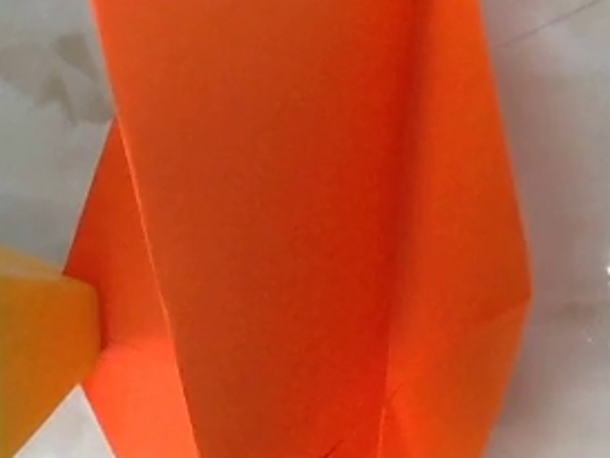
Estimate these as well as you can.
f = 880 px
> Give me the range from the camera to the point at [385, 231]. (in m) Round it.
0.15
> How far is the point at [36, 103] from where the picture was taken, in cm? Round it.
20
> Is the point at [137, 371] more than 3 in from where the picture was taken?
Yes.
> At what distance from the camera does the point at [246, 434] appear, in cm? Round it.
14
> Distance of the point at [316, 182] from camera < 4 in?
No.
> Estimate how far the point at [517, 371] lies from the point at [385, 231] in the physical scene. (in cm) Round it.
3
